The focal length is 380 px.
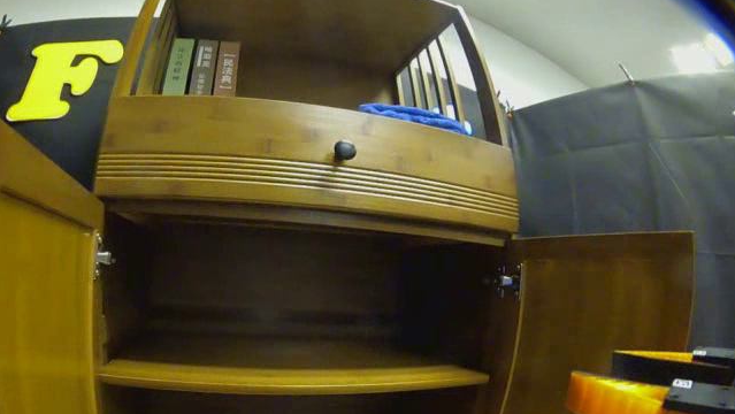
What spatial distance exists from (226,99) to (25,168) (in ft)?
0.964

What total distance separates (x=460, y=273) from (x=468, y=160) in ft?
0.712

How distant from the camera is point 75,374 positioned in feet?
0.680

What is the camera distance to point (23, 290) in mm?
133

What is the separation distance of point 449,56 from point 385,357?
26.64 inches

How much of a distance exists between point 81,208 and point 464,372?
532 millimetres

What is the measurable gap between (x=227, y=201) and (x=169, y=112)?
0.145m

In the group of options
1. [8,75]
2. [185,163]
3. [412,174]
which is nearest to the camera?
[185,163]

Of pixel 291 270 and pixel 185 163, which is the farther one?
pixel 291 270

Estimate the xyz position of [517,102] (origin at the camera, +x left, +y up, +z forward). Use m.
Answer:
(-0.676, 0.535, 1.464)

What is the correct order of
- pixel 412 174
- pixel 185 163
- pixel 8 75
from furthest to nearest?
pixel 8 75 > pixel 412 174 > pixel 185 163

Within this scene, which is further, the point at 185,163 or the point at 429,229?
the point at 429,229

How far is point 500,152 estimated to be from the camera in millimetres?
529

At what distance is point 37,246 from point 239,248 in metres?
0.547

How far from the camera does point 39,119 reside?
621 mm

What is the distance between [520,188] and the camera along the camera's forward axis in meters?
1.288

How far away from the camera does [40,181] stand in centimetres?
15.8

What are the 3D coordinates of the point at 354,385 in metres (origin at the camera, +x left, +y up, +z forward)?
(0.004, -0.238, 0.392)

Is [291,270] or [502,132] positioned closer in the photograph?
[502,132]

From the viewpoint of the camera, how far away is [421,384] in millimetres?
426

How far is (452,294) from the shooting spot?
611mm

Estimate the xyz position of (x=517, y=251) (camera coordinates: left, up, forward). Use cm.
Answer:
(-20.7, -5.5, 47.4)

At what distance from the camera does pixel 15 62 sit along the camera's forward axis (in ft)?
1.975
